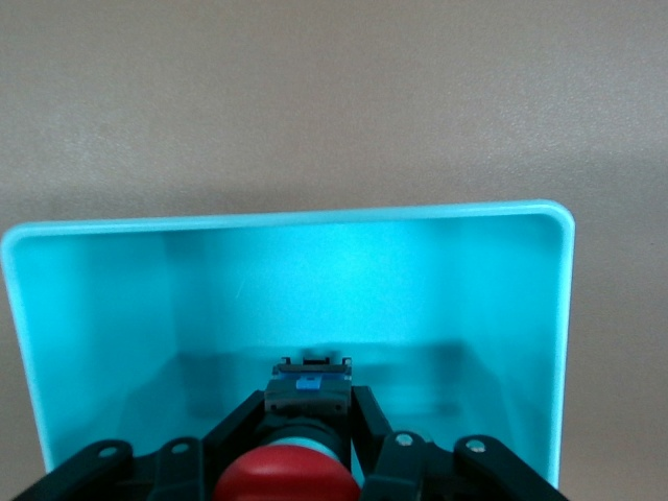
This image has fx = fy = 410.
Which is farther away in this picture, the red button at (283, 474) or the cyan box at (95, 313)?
Farther: the cyan box
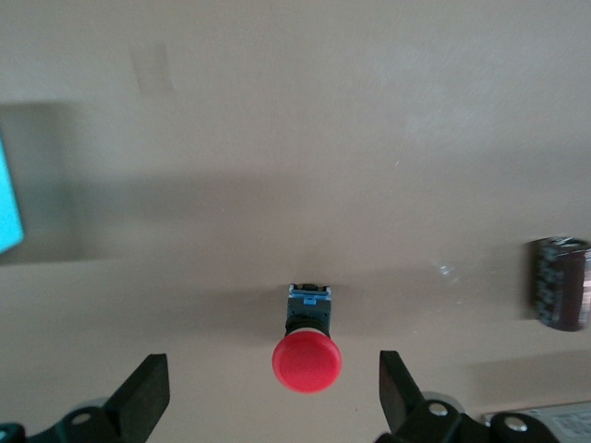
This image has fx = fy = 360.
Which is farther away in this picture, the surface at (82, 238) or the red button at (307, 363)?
Farther: the surface at (82, 238)
